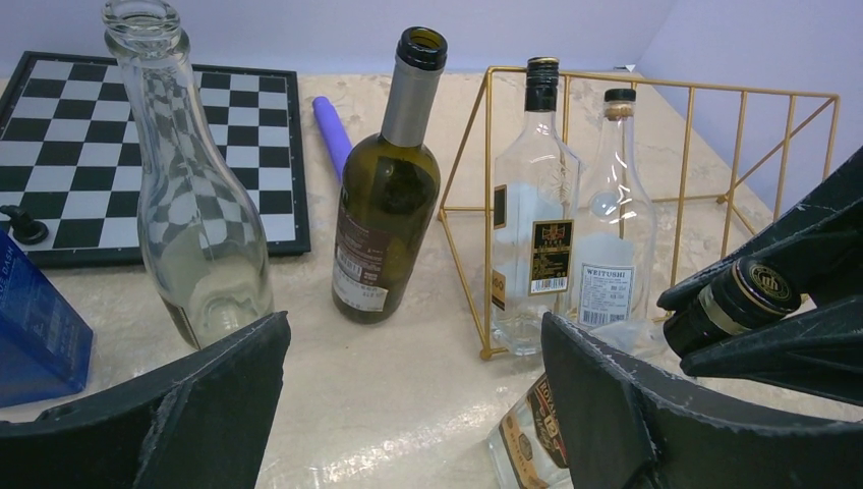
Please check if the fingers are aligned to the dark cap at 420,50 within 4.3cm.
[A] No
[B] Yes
[B]
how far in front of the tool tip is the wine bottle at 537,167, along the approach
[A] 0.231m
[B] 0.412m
[A]
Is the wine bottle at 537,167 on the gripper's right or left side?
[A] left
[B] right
[B]
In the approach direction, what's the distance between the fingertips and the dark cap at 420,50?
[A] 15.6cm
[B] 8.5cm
[A]
